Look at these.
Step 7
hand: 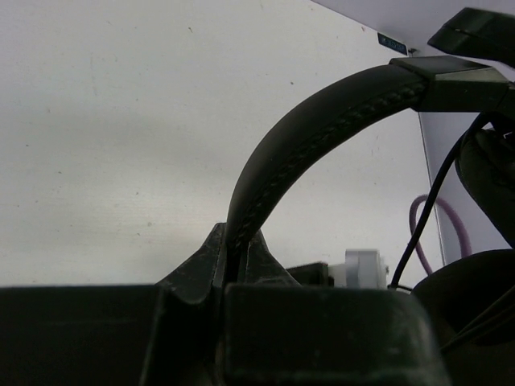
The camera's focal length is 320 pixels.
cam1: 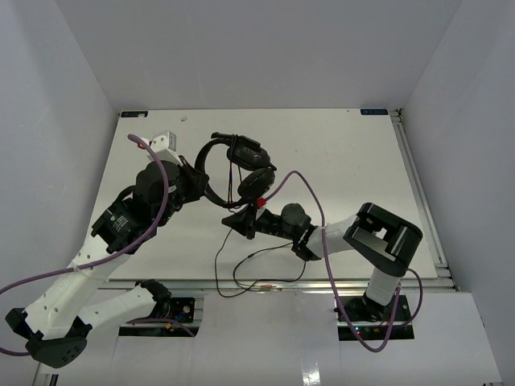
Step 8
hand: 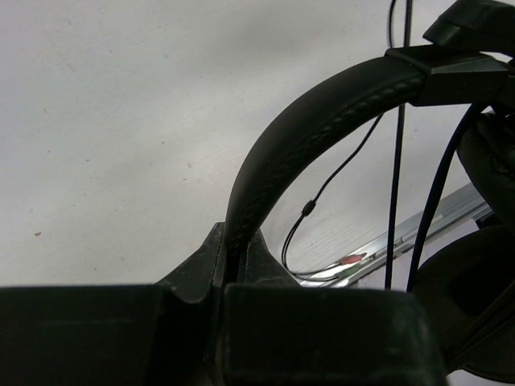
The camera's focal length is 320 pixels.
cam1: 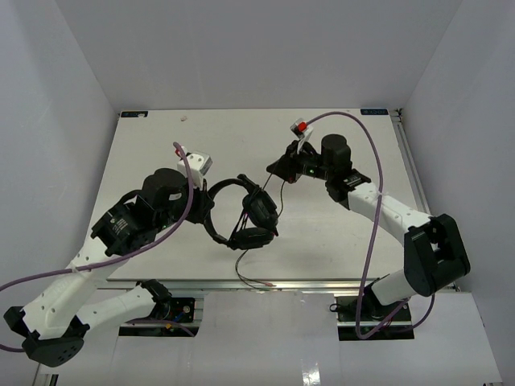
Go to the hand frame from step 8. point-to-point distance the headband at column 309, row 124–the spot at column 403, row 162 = 41.3 centimetres
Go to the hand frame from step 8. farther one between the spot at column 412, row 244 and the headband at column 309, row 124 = The spot at column 412, row 244
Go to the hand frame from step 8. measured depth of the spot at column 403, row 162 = 45.4 centimetres
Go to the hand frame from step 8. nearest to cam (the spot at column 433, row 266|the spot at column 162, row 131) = The spot at column 433, row 266
